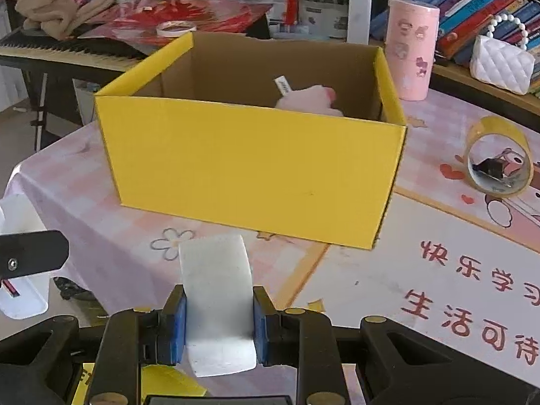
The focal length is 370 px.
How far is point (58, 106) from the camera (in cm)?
207.2
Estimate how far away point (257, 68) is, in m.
0.434
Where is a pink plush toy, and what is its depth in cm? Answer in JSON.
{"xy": [307, 99], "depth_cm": 35.5}
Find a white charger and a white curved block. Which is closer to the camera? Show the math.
White charger: pixel (15, 220), depth ≈ 16.7 cm
White curved block: pixel (216, 304), depth ≈ 12.5 cm
Compare the depths: 12.5 < 16.7
Closer to the camera: white curved block
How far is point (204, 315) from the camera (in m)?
0.124
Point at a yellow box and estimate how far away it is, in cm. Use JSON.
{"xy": [250, 171], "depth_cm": 28.2}
